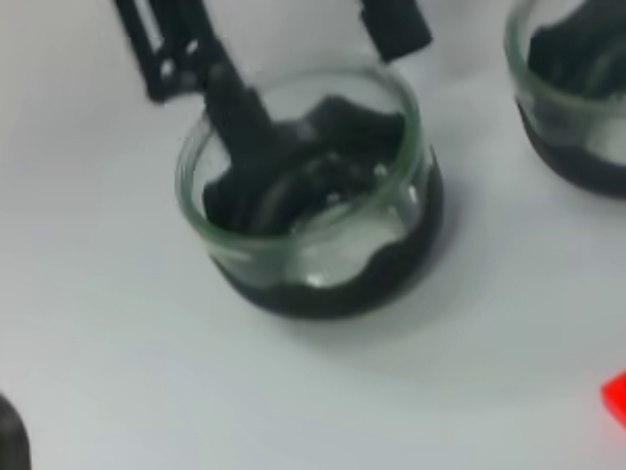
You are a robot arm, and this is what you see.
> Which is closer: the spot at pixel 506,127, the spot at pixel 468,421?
the spot at pixel 468,421
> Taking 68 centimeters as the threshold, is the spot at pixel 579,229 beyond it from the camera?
no
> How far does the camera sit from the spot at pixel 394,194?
34.7 centimeters
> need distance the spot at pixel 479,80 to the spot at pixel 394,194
9.6 centimeters
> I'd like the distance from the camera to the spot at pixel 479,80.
42.7 centimeters
